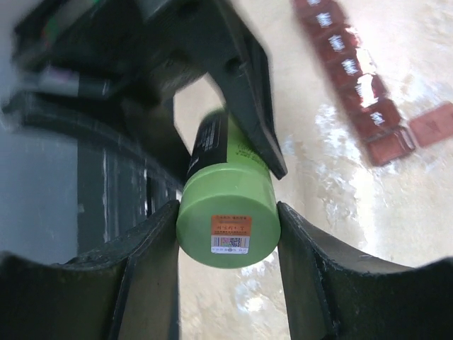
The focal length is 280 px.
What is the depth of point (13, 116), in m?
0.109
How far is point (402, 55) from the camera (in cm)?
27.8
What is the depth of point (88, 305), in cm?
5.5
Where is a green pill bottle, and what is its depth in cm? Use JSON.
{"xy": [228, 223], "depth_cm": 12.6}
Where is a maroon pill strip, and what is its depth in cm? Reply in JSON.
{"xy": [373, 115], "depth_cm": 26.2}
